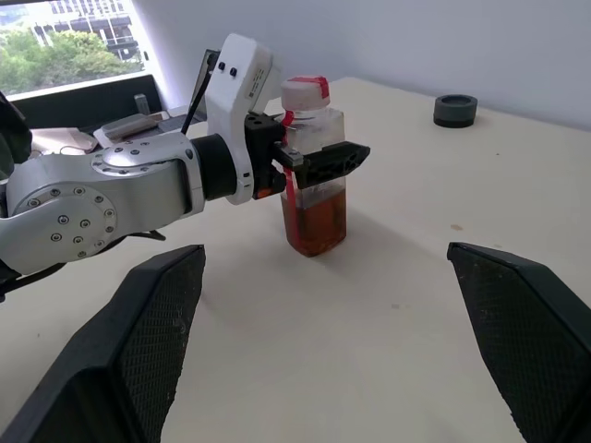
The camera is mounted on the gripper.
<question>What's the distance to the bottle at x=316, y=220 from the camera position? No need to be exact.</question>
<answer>13 inches</answer>
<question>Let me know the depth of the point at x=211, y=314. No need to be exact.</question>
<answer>12 inches</answer>
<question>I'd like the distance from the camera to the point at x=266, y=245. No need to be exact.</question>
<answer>15 inches</answer>
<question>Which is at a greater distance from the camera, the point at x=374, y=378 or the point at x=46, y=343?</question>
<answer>the point at x=46, y=343</answer>
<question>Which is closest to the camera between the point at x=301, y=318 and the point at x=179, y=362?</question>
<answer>the point at x=179, y=362</answer>
